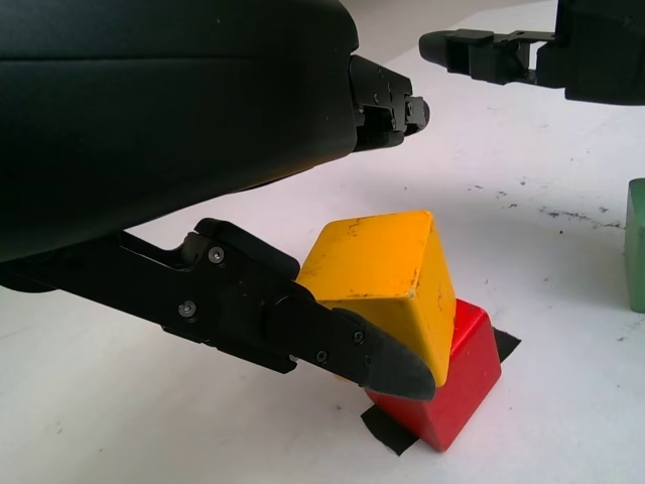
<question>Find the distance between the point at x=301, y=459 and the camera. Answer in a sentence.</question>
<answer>In camera coordinates, the point at x=301, y=459 has a depth of 198 millimeters.</answer>
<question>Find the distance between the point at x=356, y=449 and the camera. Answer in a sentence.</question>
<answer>In camera coordinates, the point at x=356, y=449 has a depth of 194 millimeters.</answer>
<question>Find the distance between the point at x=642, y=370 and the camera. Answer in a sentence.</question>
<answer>In camera coordinates, the point at x=642, y=370 has a depth of 185 millimeters.</answer>
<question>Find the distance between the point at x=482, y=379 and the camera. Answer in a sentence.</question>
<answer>In camera coordinates, the point at x=482, y=379 has a depth of 187 millimeters.</answer>
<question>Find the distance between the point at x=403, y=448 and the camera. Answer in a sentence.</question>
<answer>In camera coordinates, the point at x=403, y=448 has a depth of 188 millimeters.</answer>
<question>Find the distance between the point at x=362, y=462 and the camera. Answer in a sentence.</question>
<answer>In camera coordinates, the point at x=362, y=462 has a depth of 189 millimeters.</answer>
